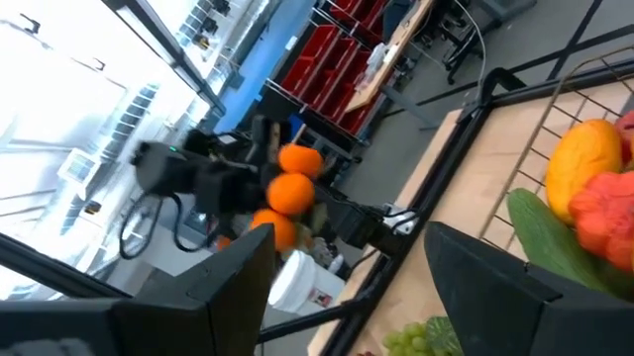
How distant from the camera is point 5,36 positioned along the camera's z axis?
7.210ft

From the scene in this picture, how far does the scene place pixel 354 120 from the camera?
4559 millimetres

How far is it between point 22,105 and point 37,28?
27.07 inches

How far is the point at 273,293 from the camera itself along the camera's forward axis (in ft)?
7.863

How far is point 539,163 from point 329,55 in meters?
4.270

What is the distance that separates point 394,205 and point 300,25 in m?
4.495

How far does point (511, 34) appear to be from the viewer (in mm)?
2629

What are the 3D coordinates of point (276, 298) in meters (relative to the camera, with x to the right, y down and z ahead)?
(-0.297, 0.850, 2.290)

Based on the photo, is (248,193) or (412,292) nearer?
(248,193)

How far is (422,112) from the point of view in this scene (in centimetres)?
300.2

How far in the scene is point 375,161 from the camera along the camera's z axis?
393.3 centimetres

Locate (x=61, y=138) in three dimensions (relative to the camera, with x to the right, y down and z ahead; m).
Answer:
(-2.641, -0.422, 3.257)

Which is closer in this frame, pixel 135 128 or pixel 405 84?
pixel 135 128

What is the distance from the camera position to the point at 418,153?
2983 millimetres

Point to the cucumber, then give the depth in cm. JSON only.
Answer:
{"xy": [541, 237], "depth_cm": 28.9}

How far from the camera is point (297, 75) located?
4.525 m

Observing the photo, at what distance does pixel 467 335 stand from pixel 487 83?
72.7 cm

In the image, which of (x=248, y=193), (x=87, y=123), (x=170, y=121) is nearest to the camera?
(x=248, y=193)
